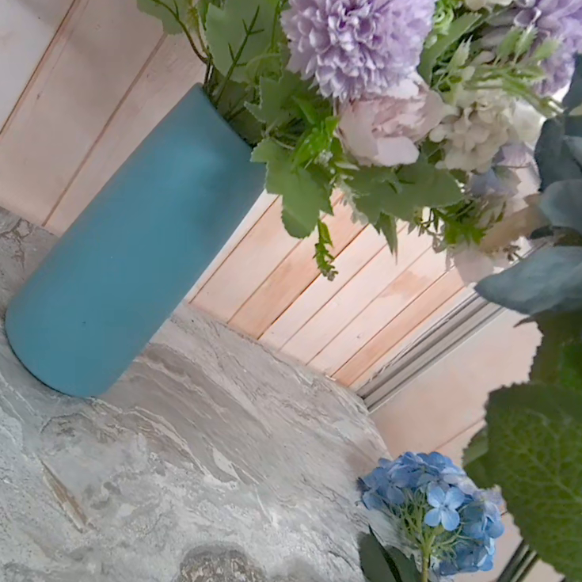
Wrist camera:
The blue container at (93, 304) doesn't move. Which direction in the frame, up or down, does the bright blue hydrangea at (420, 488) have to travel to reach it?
Up
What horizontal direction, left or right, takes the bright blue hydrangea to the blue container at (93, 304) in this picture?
Left
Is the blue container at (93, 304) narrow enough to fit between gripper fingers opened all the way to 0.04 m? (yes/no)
No
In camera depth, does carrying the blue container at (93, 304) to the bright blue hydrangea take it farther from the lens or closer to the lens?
Farther
